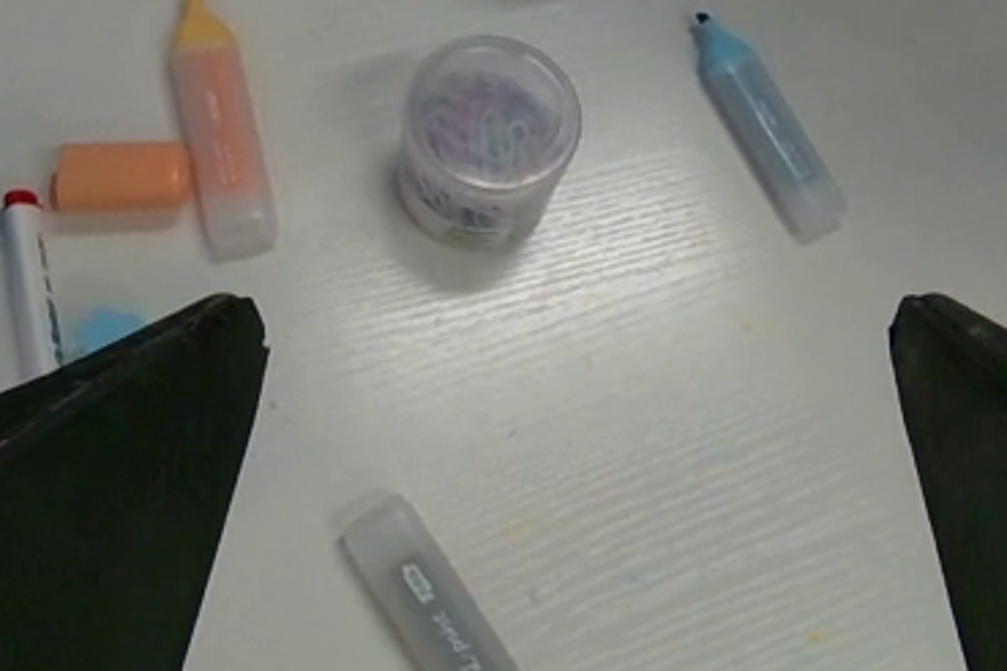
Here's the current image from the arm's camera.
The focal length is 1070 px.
I'm wondering whether the orange cap located at <102, 175> is less wide than 5 centimetres. Write 1 for yes and 0 for no.
1
Tell me how long the orange cap located at <102, 175> is, end to end. Report lengths in cm.
About 4.1 centimetres.
At what distance from the camera does the orange cap located at <102, 175> appear? Report lengths in cm.
About 34.5 centimetres.
Judging from the image, how far is the orange marker located at <211, 85> from the orange cap located at <102, 175>? Report lengths in cm.
About 4.8 centimetres.
I want to know how far the light-blue marker located at <746, 94> is from the camera. Report lengths in cm.
About 43.1 centimetres.
